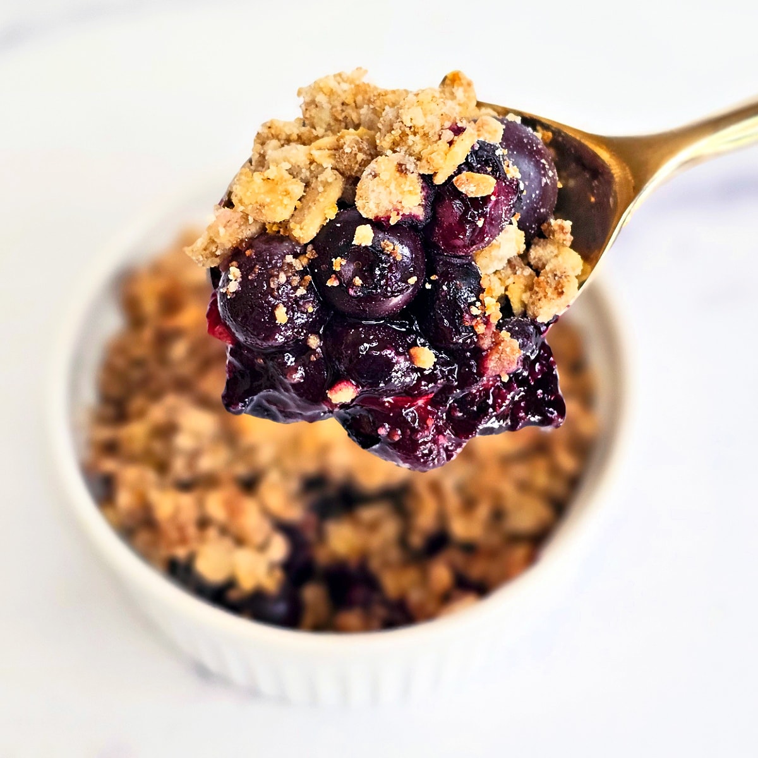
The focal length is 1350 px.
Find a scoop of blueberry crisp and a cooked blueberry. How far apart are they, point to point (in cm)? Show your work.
Scoop of blueberry crisp: pixel (393, 270), depth ≈ 16.5 cm
Cooked blueberry: pixel (381, 356), depth ≈ 16.7 cm
Offset in the image plane ≈ 1.1 cm
Depth offset = 16.7 - 16.5 = 0.2 cm
Total distance = sqrt(offset in the image plane^2 + depth offset^2) = sqrt(1.1^2 + 0.2^2) = 1.1 cm
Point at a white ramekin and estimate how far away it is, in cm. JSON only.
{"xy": [304, 650], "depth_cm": 20.9}
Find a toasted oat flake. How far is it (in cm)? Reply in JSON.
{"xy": [474, 183], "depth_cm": 16.5}
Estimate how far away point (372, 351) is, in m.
0.167
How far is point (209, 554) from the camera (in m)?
0.227
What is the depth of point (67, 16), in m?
0.298
